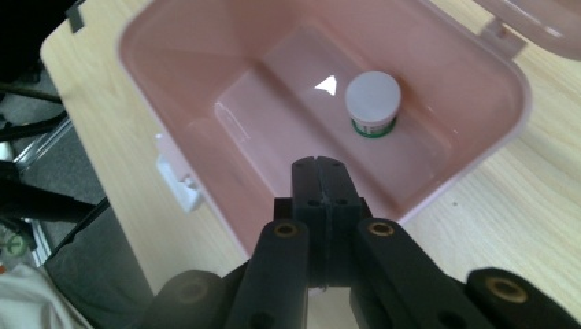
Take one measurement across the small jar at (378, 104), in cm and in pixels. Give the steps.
Physical size ≈ 3.8 cm
Endpoints: (345, 104), (399, 104)
Size in the image = 399 − 345 = 54 px
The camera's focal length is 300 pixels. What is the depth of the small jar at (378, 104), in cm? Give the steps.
Depth = focal length × physical size / size in the image = 300 × 3.8 / 54 = 21.1 cm
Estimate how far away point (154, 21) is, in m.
0.222
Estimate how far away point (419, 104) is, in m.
0.259
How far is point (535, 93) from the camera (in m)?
0.243
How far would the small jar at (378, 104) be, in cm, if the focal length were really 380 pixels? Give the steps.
Depth = focal length × physical size / size in the image = 380 × 3.8 / 54 = 26.7 cm
